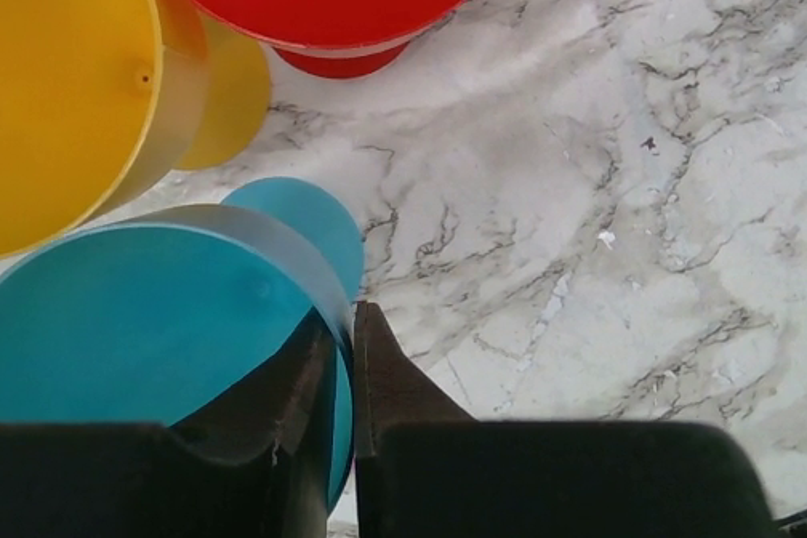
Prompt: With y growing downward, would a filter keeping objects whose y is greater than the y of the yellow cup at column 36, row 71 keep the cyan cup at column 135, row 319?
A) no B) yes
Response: B

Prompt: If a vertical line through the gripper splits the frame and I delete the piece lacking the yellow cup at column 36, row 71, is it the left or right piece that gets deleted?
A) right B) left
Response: A

